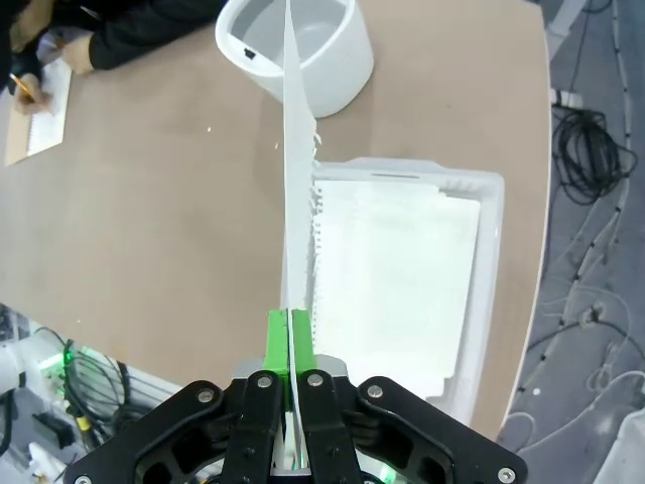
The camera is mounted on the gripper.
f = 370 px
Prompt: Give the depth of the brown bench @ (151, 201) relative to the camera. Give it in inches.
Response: Maybe 19.8 inches.

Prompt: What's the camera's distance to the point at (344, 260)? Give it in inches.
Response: 16.9 inches.

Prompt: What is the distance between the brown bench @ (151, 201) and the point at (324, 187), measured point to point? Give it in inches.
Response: Approximately 10.7 inches.

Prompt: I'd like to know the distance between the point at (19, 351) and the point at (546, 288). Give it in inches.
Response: I'd say 64.3 inches.

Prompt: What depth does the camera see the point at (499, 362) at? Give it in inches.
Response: About 15.5 inches from the camera.

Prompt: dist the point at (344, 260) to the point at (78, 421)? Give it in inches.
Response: Close to 31.3 inches.

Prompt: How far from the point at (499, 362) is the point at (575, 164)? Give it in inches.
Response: approx 43.1 inches

